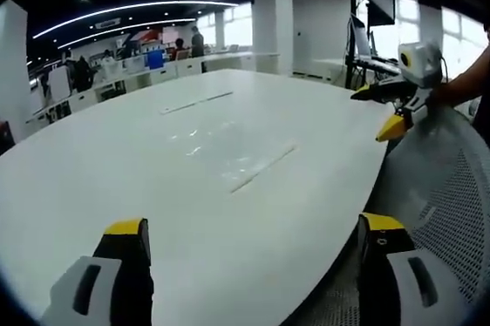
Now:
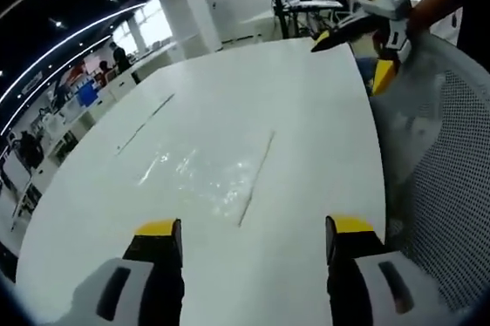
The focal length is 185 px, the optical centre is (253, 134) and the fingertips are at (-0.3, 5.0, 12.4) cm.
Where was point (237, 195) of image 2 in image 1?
[242, 174]
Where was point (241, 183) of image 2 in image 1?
[249, 169]
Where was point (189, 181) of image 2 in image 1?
[210, 154]
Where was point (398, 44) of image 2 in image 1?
[414, 106]
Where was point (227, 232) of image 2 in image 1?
[219, 194]
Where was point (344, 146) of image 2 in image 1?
[343, 178]
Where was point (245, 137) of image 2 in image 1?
[269, 143]
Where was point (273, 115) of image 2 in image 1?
[299, 137]
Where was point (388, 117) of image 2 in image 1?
[393, 178]
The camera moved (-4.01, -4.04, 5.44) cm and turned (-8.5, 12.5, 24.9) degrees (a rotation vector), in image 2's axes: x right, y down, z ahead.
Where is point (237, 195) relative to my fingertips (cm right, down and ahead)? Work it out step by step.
Same point in image 1: (242, 174)
Lens distortion: small
With the camera's turn undone = (242, 174) rotated by (8.5, -12.5, -24.9) degrees = (215, 157)
Disparity in y = 157 - 195 = -38 px
Pixels from centre = 157 - 134 = 23 px
Depth = (focal length * move down - pixels from centre * move ahead) / disparity = (185 * (-4.04) - 23 * 5.44) / (-38) = (-747.4 - 125.12) / (-38) = -872.52 / (-38) = 23.0 cm
Right of the camera ~ -2.0 cm
Down from the camera ~ 8.0 cm
Offset = (right, down, depth) - fingertips = (-2.0, 8.0, 23.0) - (-0.3, 5.0, 12.4) = (-1.7, 3.0, 10.6) cm
Between the fingers? no
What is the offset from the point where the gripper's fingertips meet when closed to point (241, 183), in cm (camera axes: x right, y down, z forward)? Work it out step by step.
Same point in image 1: (249, 169)
Lens distortion: small
With the camera's turn undone = (249, 169) rotated by (8.5, -12.5, -24.9) degrees = (219, 149)
Disparity in y = 149 - 183 = -34 px
Pixels from centre = 149 - 134 = 15 px
Depth = (focal length * move down - pixels from centre * move ahead) / disparity = (185 * (-4.04) - 15 * 5.44) / (-34) = (-747.4 - 81.6) / (-34) = -829 / (-34) = 24.4 cm
Right of the camera ~ -1.5 cm
Down from the camera ~ 6.7 cm
Offset = (right, down, depth) - fingertips = (-1.5, 6.7, 24.4) - (-0.3, 5.0, 12.4) = (-1.2, 1.7, 12.0) cm
Between the fingers? no
